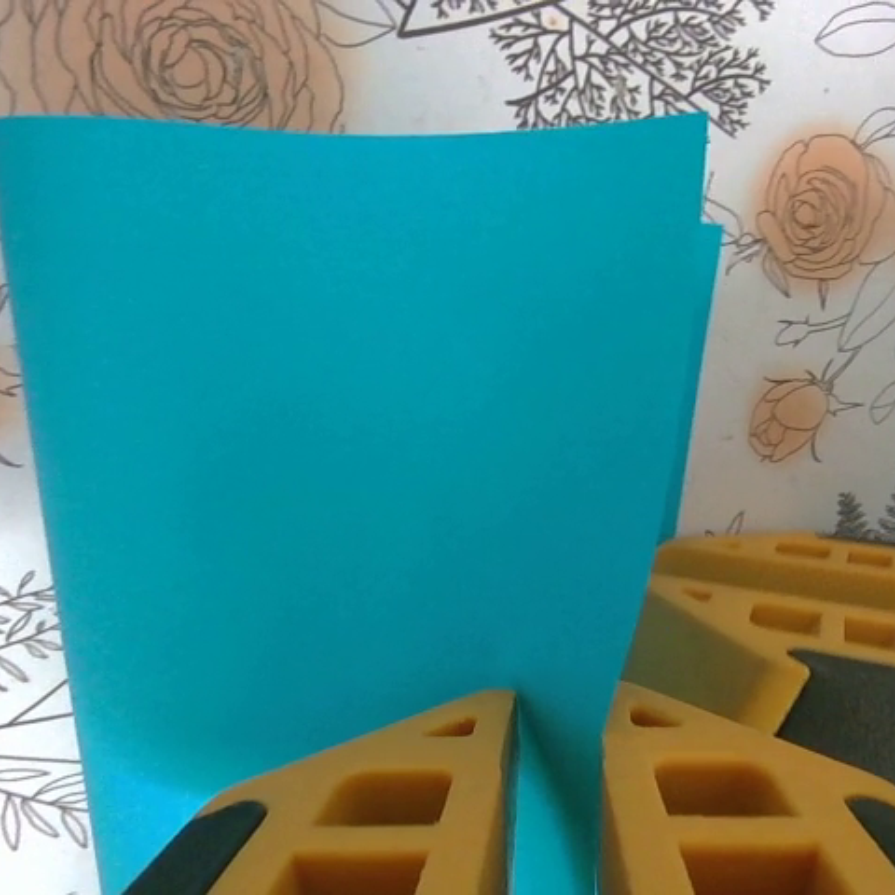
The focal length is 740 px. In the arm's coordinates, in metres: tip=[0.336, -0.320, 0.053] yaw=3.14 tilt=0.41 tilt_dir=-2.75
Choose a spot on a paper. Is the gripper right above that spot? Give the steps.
Paper: at (357, 399)
Where the gripper would land: (553, 721)
Error right in the picture ≈ -0.019 m
Error up in the picture ≈ 0.040 m
Picture right, in the arm's axes = (cos(yaw), sin(yaw)) = (cos(3.14), sin(3.14)) = (-1.000, 0.002)
Picture up, in the arm's axes = (-sin(yaw), cos(yaw)) = (-0.002, -1.000)
Move = error right · picture right + error up · picture up = -0.019 · (-1.000, 0.002) + 0.040 · (-0.002, -1.000) = (0.019, -0.040) m
New position = tip + move = (0.336, -0.320) + (0.019, -0.040) = (0.355, -0.360) m
Length of the move = √(0.019² + (-0.040)²) = 0.044 m
Lined up (within 0.02 m)? 0.044 ≥ 0.02, so no
